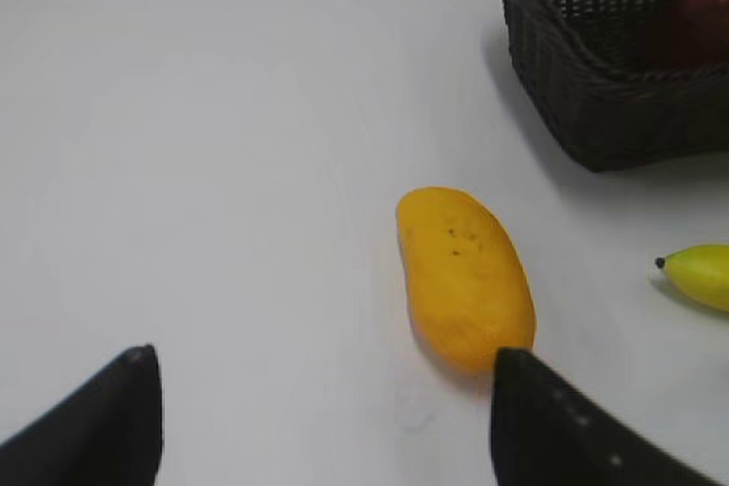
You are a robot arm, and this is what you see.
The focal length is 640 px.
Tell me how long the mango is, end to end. about 110 mm
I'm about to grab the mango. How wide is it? about 60 mm
